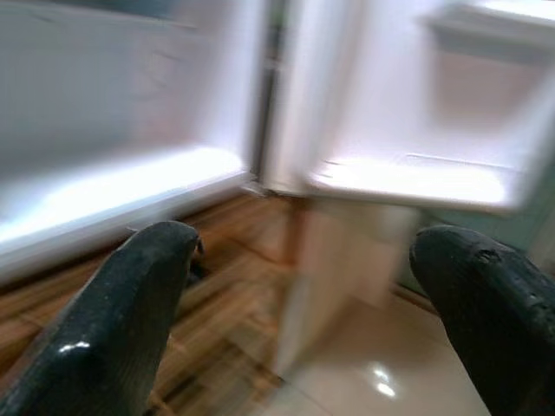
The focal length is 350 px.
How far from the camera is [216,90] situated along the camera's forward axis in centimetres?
53.3

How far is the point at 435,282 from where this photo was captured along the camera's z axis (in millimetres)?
87

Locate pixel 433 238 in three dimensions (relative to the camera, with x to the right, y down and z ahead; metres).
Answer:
(0.042, 0.009, 0.094)

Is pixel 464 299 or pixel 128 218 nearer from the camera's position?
pixel 464 299

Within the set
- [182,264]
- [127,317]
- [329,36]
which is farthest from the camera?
[329,36]

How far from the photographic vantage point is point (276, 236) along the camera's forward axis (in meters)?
0.678

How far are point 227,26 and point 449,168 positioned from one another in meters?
0.377

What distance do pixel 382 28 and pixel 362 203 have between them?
22.9 centimetres

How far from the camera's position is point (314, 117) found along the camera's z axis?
461 millimetres

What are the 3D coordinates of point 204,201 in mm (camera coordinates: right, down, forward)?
(-108, -3, 516)

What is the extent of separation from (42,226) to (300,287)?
545 mm

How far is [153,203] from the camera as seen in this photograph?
446 millimetres

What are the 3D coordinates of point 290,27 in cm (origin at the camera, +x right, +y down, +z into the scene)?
(1.6, -21.9, 43.4)

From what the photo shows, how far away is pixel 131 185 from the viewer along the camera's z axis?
0.452 metres

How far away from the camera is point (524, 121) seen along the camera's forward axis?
0.468m

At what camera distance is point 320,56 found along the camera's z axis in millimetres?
418

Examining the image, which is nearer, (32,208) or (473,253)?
(473,253)

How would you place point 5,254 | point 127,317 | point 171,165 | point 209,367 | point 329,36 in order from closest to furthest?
point 127,317, point 5,254, point 329,36, point 171,165, point 209,367

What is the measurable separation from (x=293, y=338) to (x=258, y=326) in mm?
130

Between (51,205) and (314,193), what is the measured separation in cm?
32.8

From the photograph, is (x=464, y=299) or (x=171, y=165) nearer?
(x=464, y=299)

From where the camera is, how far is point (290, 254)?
704 mm

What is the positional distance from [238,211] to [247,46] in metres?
0.250
